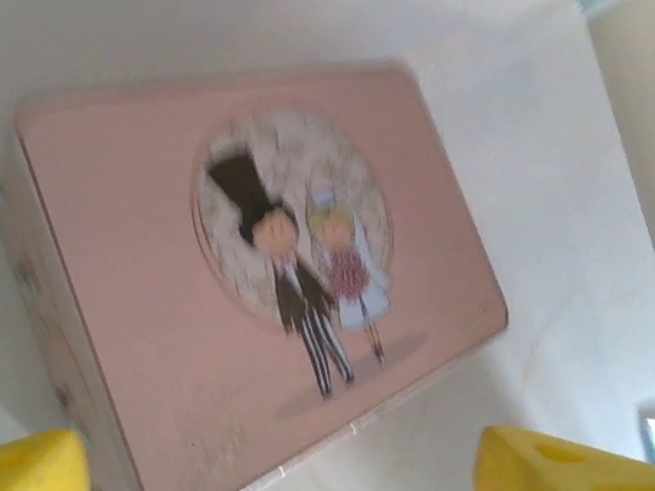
### How far into the scene is the pink cartoon-printed tin box at (248,255), counting from the camera (inches)?
10.1

### Sideways adjustment for the pink cartoon-printed tin box at (248,255) (inches)?
left 0.5

